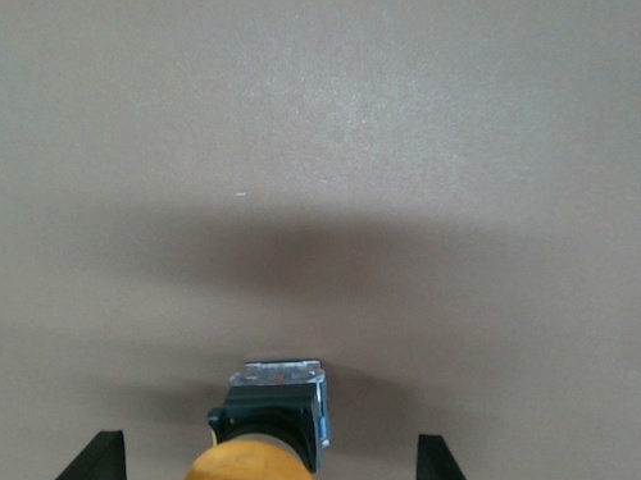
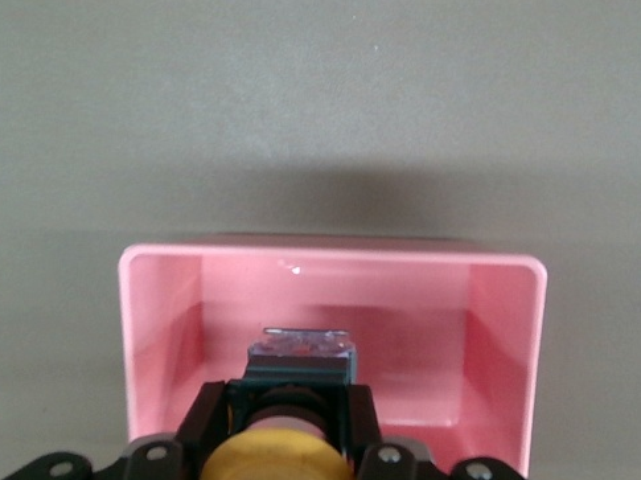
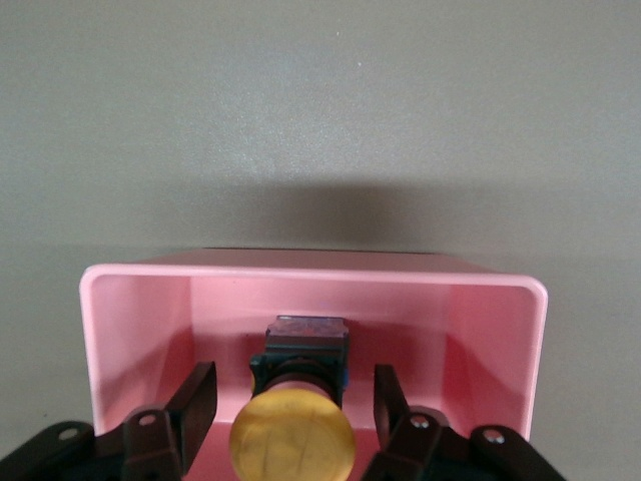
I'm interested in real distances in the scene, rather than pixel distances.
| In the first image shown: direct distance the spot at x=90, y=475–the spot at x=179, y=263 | 94 mm. |
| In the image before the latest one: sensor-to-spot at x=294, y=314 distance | 244 mm. |
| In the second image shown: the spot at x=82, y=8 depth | 229 mm. |
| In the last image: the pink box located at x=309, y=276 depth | 121 mm. |
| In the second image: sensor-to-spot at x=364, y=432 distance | 129 mm. |
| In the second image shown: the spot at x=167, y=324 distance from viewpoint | 204 mm. |
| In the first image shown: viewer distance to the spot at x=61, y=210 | 200 mm. |
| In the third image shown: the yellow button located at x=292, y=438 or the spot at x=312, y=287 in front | The yellow button located at x=292, y=438. |
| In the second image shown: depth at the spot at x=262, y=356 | 169 mm. |
